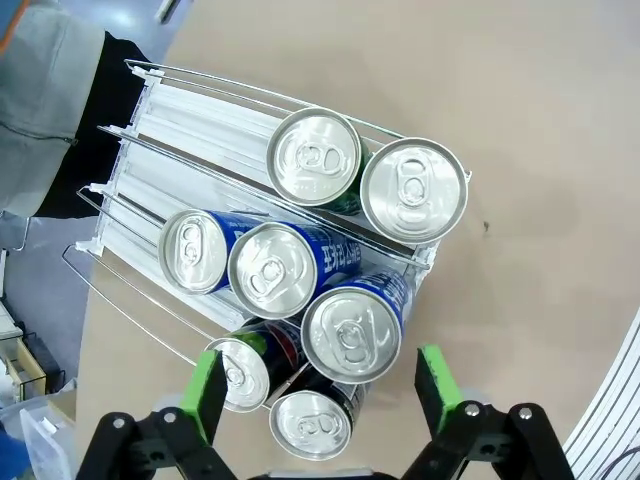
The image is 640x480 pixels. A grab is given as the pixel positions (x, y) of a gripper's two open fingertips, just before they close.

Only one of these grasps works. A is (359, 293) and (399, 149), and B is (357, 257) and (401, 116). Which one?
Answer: B

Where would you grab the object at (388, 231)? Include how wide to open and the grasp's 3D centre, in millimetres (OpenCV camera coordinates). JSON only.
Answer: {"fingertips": [[350, 232], [387, 129]], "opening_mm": 63, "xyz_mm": [27, -35, 202]}

